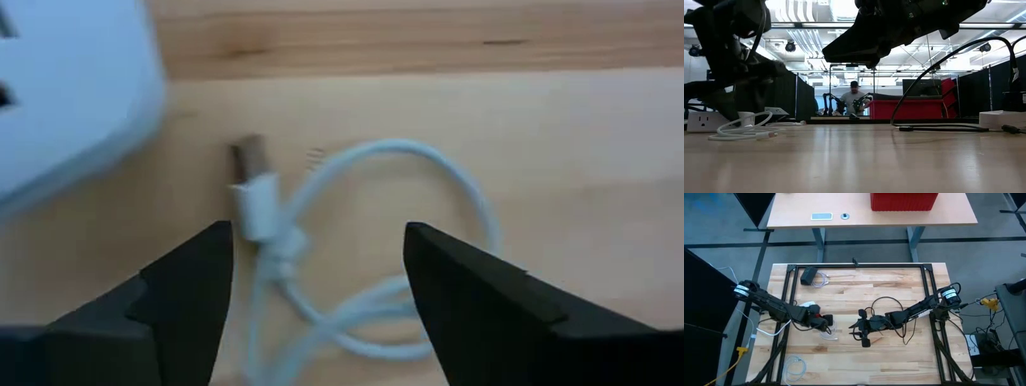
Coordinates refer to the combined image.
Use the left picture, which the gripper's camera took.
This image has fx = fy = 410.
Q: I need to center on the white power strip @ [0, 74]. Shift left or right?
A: left
